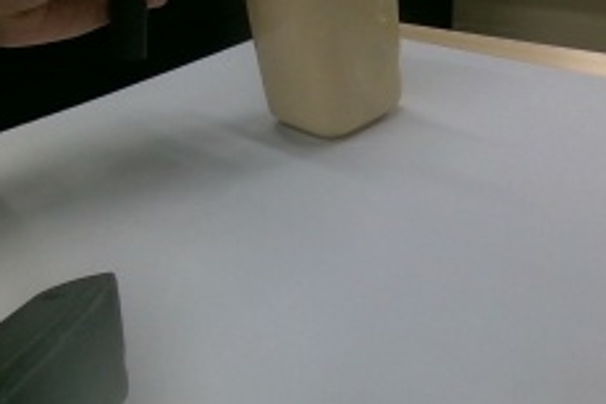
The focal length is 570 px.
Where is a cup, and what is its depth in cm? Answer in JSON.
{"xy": [323, 14], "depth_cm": 34.7}
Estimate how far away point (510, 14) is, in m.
1.482
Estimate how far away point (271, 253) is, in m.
0.306
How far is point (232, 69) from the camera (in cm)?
56.6
